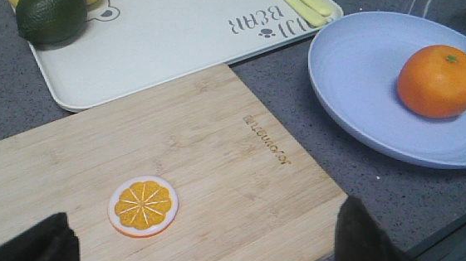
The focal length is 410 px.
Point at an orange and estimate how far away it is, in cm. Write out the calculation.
Pixel: (438, 83)
Endpoints: (439, 45), (439, 117)
Span in the image = 117 − 45 = 72 px
Real span ≈ 7.2 cm
Distance = focal length × real span ÷ span in the image = 410 × 7.2 ÷ 72 = 41.0 cm
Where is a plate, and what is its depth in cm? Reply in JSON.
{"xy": [360, 50], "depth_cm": 48.8}
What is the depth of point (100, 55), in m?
0.485
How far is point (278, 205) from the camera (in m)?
0.343
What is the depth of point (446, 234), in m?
0.356
